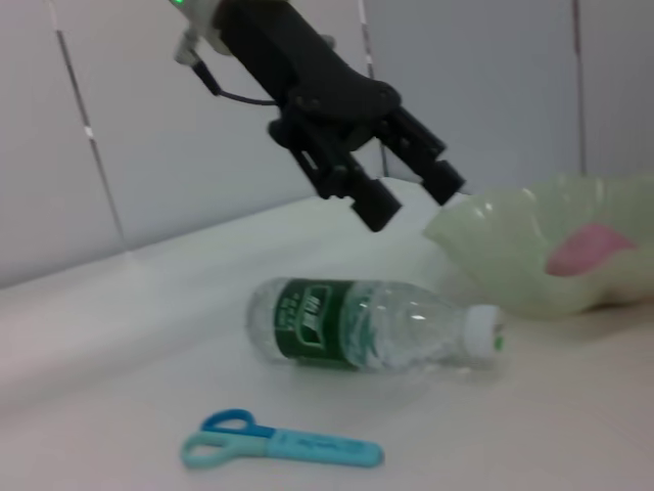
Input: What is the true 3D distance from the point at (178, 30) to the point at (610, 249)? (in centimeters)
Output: 61.0 cm
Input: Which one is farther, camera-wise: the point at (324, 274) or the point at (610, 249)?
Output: the point at (324, 274)
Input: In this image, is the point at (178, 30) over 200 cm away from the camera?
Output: no
